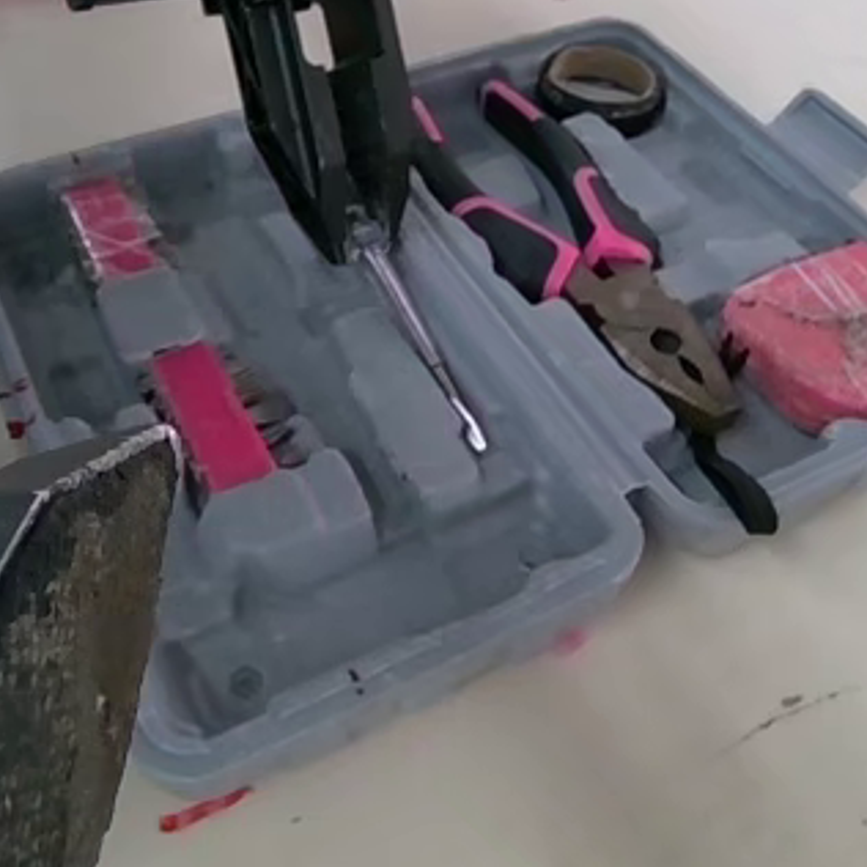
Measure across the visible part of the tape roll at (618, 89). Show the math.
Physical size: about 4.3 cm
Edges: (543, 68), (664, 102)
Size in pixels = sqrt((664 - 543)^2 + (102 - 68)^2) = 126 px
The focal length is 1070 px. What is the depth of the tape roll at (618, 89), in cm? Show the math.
Depth = focal length * physical size / size in pixels = 1070 * 4.3 / 126 = 36.5 cm
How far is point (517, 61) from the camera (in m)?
0.372
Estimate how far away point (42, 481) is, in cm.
7.6
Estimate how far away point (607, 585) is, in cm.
23.5
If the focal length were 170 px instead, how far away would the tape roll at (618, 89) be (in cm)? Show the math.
Depth = focal length * physical size / size in pixels = 170 * 4.3 / 126 = 5.8 cm
